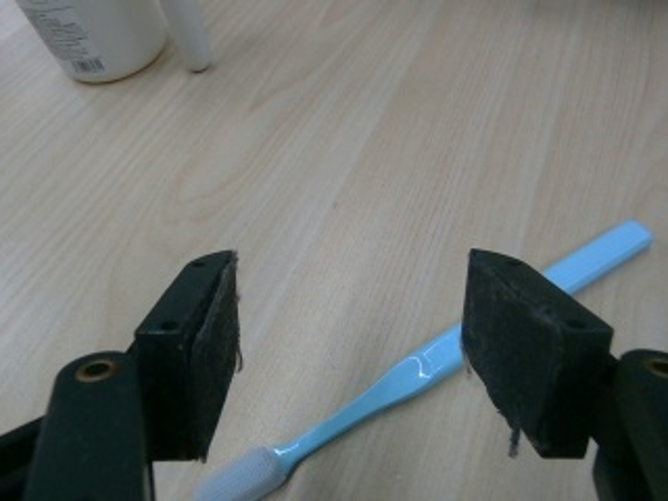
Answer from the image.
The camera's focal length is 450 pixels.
Estimate the distance from the camera to the spot at pixel column 301, row 341. Give it in centimetres. Tell me briefly. Roughly 16.9 centimetres from the viewpoint.
Along the viewing direction, how far away is the spot at pixel column 393, row 364, in centimetres? Tell me briefly. Maybe 16.1 centimetres.
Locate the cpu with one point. I don't see the cpu anywhere in the frame.
Do you have the toothbrush in sight? Yes or no? yes
